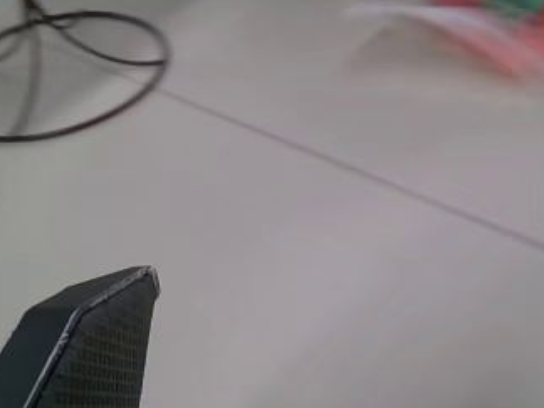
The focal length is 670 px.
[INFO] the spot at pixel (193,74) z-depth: 42.7 cm
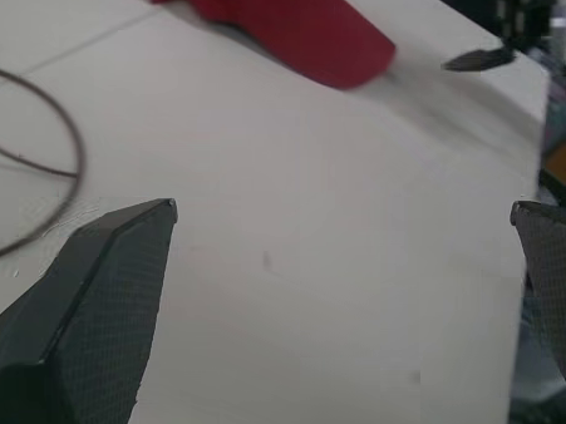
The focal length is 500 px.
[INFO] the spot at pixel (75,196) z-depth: 28.9 cm
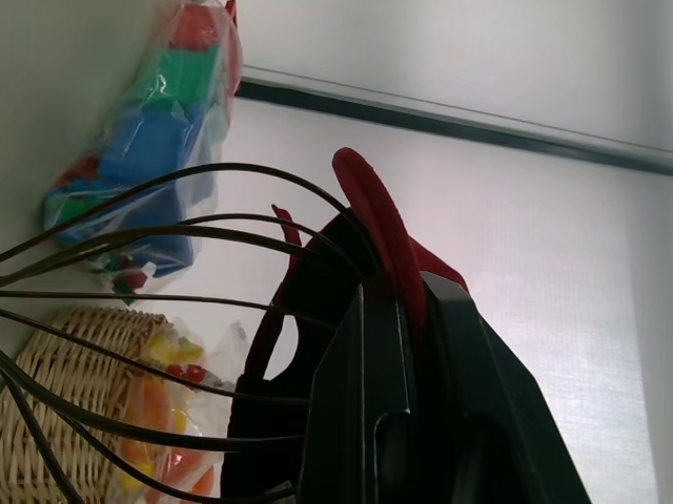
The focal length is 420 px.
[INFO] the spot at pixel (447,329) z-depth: 6.8 cm
